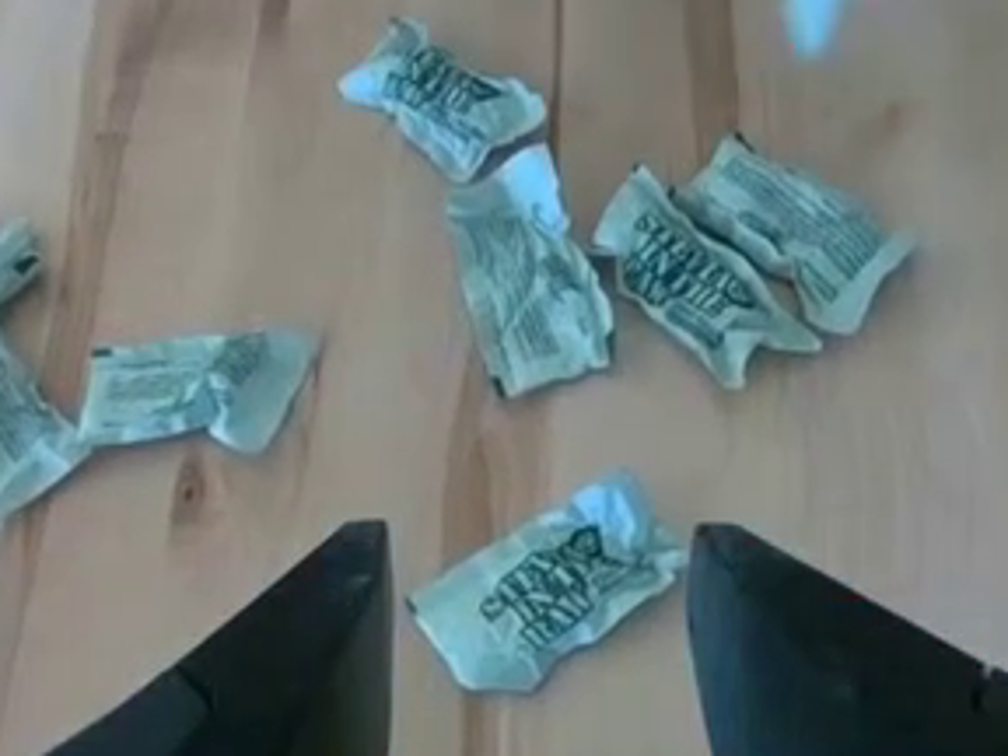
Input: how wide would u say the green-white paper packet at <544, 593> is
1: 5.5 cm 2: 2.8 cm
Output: 2
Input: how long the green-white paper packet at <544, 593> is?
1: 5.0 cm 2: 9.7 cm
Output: 1
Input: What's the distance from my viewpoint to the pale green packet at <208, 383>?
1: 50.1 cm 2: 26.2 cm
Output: 2
